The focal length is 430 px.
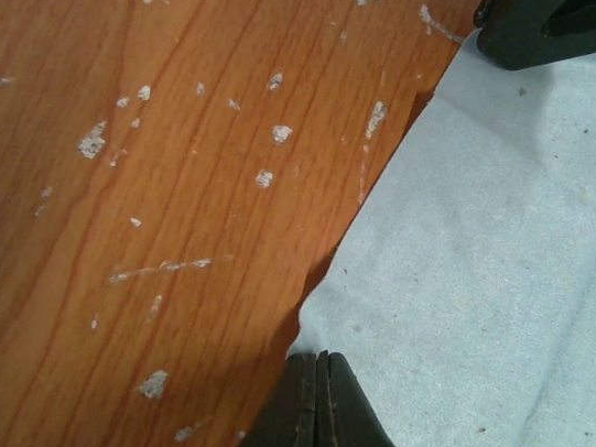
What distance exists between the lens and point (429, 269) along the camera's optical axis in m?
0.10

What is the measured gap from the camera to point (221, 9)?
0.357 feet

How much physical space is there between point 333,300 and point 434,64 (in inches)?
2.70

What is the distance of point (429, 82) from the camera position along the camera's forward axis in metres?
0.11

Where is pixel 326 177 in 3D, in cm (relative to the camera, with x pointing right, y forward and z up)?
(0.7, 10.6, 1.1)

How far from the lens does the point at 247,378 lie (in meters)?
0.10

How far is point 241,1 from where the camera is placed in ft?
0.36

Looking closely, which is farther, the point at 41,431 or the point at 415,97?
the point at 415,97

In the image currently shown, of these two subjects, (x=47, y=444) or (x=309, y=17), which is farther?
(x=309, y=17)

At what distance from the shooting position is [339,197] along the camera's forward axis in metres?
0.11

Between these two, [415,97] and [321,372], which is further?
[415,97]

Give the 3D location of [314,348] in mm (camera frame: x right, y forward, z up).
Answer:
(4, 99, -29)

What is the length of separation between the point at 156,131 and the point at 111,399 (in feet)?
0.20

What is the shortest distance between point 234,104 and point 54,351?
68 millimetres

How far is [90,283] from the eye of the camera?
3.74 inches

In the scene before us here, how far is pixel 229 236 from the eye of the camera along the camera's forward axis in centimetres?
10.1

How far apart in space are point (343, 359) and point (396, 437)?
0.03 meters

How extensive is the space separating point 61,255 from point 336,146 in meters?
0.07

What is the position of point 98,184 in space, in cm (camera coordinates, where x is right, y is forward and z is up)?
(-4.5, 9.8, 0.9)

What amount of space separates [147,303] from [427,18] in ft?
0.34

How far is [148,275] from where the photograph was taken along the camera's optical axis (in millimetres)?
97
